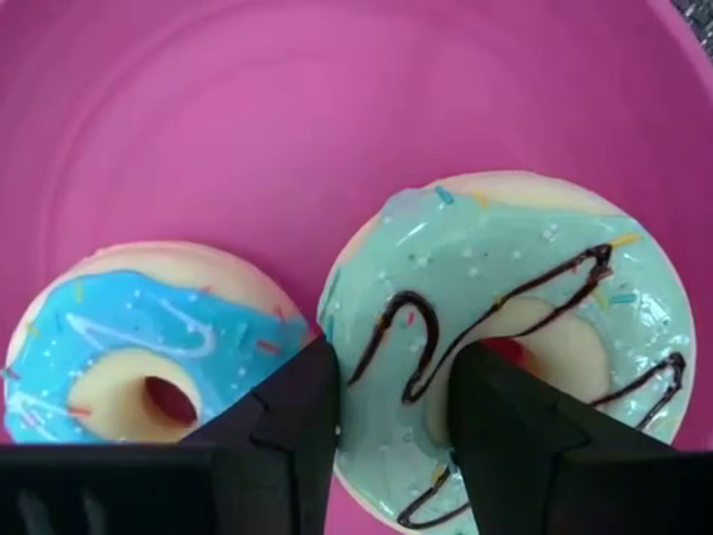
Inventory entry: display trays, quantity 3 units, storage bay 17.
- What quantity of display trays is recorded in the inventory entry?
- The recorded quantity of display trays is 3 units.
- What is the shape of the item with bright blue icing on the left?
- A ring with a central hole
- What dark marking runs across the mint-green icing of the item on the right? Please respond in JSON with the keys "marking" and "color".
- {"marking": "zigzag drizzle", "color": "dark brown"}
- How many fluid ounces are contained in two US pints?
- Two US pints contain 32 US fluid ounces.
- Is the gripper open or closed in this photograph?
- The gripper is open, as there is a visible gap between its two fingers.
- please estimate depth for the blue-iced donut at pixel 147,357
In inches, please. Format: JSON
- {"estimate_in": 4.1}
